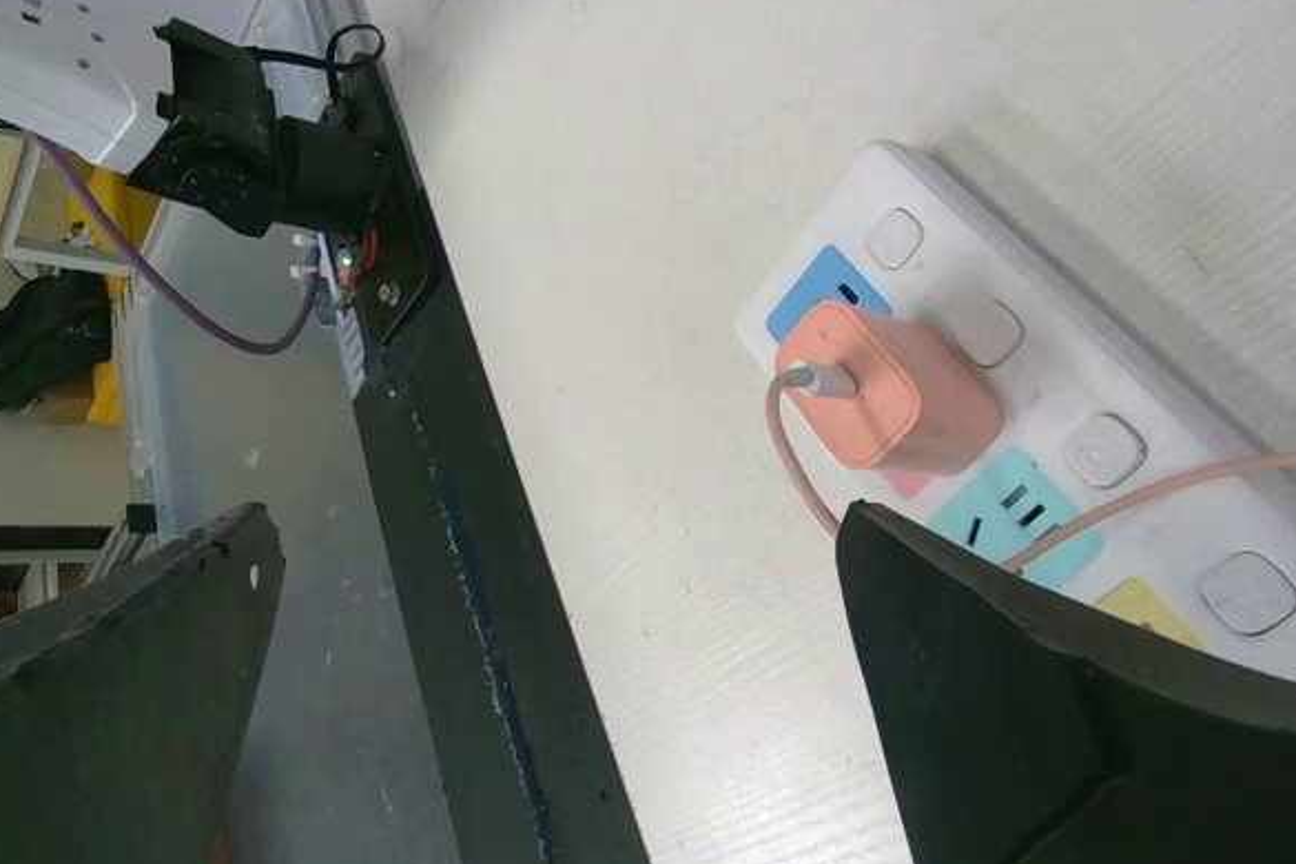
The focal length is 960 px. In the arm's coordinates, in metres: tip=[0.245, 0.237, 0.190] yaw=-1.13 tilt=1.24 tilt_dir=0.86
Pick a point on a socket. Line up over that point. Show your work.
Socket: pixel (1009, 508)
Spot straight below the gripper: (993, 521)
Gap right in the image ≈ 0.004 m
Gap up in the image ≈ 0.004 m
Image right, in the arm's axes = (cos(yaw), sin(yaw)) = (cos(-1.13), sin(-1.13)) = (0.427, -0.904)
Image up, in the arm's axes = (-sin(yaw), cos(yaw)) = (0.904, 0.427)
Move = gap right · image right + gap up · image up = 0.004 · (0.427, -0.904) + 0.004 · (0.904, 0.427) = (0.005, -0.002) m
Target = tip + move = (0.245, 0.237) + (0.005, -0.002) = (0.250, 0.235) m
Distance to move = √(0.005² + (-0.002)²) = 0.005 m
Lined up already (within 0.02 m)? 0.005 < 0.02, so yes
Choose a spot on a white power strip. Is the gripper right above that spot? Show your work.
White power strip: pixel (1230, 566)
Spot straight below the gripper: (993, 521)
Gap right in the image ≈ 0.050 m
Gap up in the image ≈ -0.010 m
Image right, in the arm's axes = (cos(yaw), sin(yaw)) = (cos(-1.13), sin(-1.13)) = (0.427, -0.904)
Image up, in the arm's axes = (-sin(yaw), cos(yaw)) = (0.904, 0.427)
Move = gap right · image right + gap up · image up = 0.050 · (0.427, -0.904) + (-0.010) · (0.904, 0.427) = (0.012, -0.049) m
Target = tip + move = (0.245, 0.237) + (0.012, -0.049) = (0.257, 0.188) m
Distance to move = √(0.012² + (-0.049)²) = 0.050 m
Lined up (within 0.02 m)? 0.050 ≥ 0.02, so no
